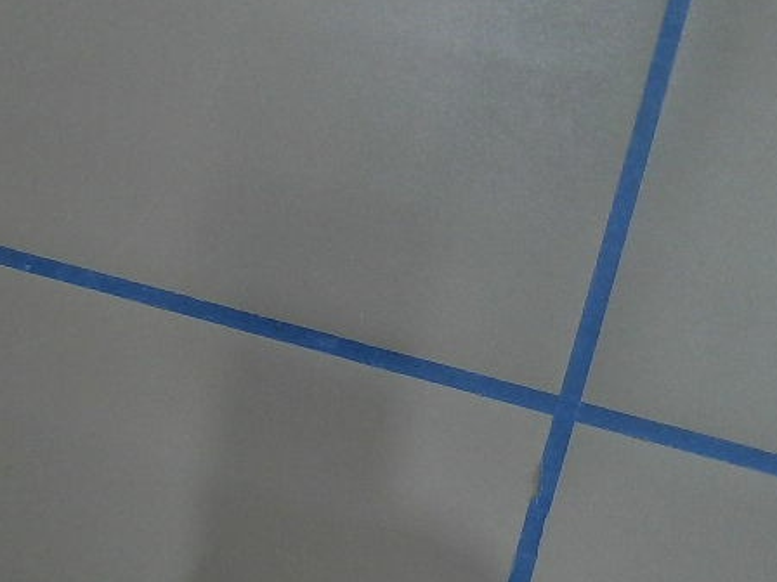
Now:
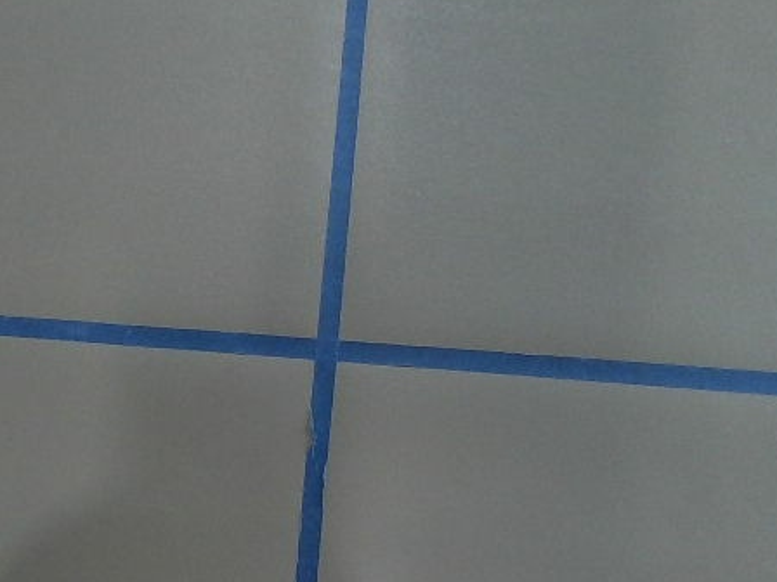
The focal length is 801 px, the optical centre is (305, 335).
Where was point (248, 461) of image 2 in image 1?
[473, 497]
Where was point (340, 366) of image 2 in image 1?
[578, 427]
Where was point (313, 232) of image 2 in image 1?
[574, 293]
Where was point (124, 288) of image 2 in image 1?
[378, 311]
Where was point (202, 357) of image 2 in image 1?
[444, 392]
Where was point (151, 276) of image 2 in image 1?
[407, 305]
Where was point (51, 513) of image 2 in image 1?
[277, 507]
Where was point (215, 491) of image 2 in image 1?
[437, 518]
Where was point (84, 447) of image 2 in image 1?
[317, 453]
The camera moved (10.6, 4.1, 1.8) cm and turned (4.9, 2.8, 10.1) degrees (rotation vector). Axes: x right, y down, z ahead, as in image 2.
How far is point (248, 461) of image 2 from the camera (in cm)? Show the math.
In image 1: (473, 497)
Lens distortion: small
With the camera's turn undone = (473, 497) rotated by (-4.9, -2.8, -10.1) degrees = (468, 538)
Shift in x = 468 - 248 = 220 px
Pixels from centre = 468 - 305 = 163 px
Depth = (focal length × move right - pixels from centre × move ahead) / shift = (801 × 10.6 - 163 × 1.8) / 220 = (8490.6 - 293.4) / 220 = 8197.2 / 220 = 37.3 cm
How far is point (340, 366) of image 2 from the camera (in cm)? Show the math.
In image 1: (578, 427)
Lens distortion: small
With the camera's turn undone = (578, 427) rotated by (-4.9, -2.8, -10.1) degrees = (556, 449)
Shift in x = 556 - 340 = 216 px
Pixels from centre = 556 - 305 = 251 px
Depth = (focal length × move right - pixels from centre × move ahead) / shift = (801 × 10.6 - 251 × 1.8) / 216 = (8490.6 - 451.8) / 216 = 8038.8 / 216 = 37.2 cm
